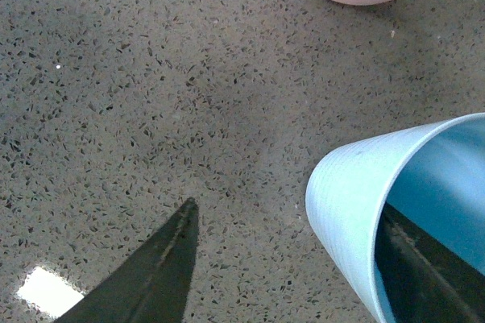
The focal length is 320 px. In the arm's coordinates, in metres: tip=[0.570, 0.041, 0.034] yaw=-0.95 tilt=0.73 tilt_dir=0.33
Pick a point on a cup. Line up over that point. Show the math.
Cup: pixel (446, 173)
Going straight down, the gripper lands at: (241, 198)
Offset right in the image ~ 0.077 m
Offset up in the image ~ 0.013 m
Image right, in the arm's axes = (cos(yaw), sin(yaw)) = (cos(-0.95), sin(-0.95)) = (0.582, -0.813)
Image up, in the arm's axes = (-sin(yaw), cos(yaw)) = (0.813, 0.582)
Move = offset right * image right + offset up * image up = 0.077 * (0.582, -0.813) + 0.013 * (0.813, 0.582) = (0.055, -0.055) m
Goal = tip + move = (0.570, 0.041) + (0.055, -0.055) = (0.625, -0.014) m
Distance to move = sqrt(0.055**2 + (-0.055)**2) = 0.078 m
Lined up before the move (within 0.02 m)? 0.078 >= 0.02, so no
